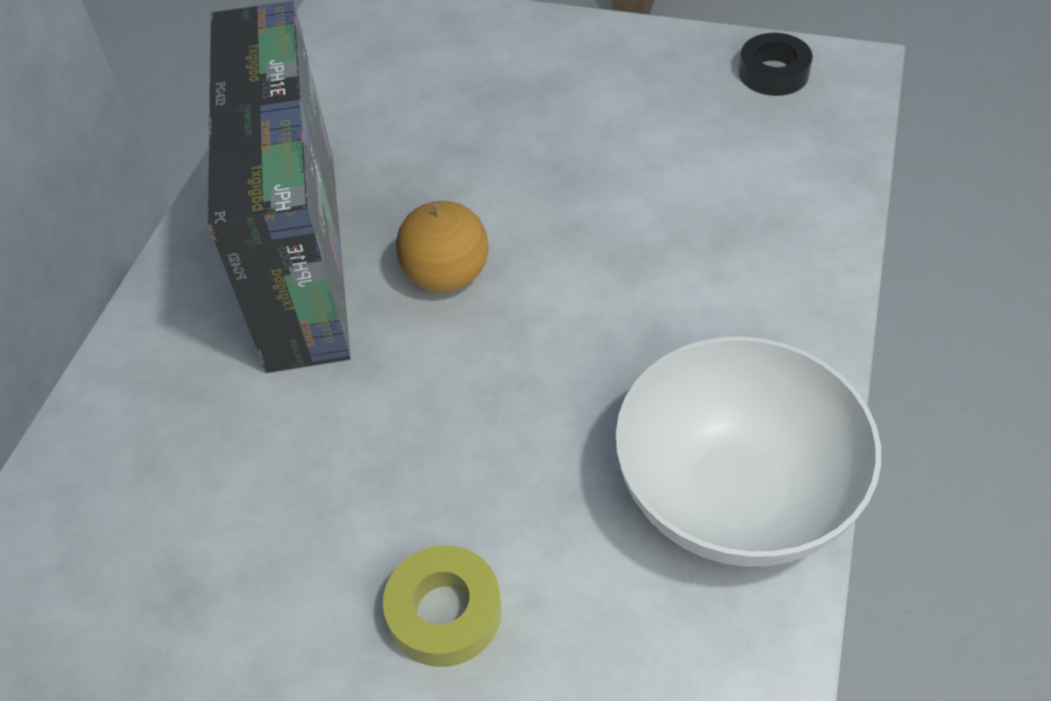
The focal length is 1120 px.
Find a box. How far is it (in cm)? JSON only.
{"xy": [274, 188], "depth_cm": 65.4}
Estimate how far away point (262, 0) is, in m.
2.20
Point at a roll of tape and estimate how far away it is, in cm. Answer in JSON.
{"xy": [775, 75], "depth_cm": 88.6}
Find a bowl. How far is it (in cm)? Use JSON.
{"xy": [747, 451], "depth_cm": 69.2}
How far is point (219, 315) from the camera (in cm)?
78.7
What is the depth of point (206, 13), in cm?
218.3
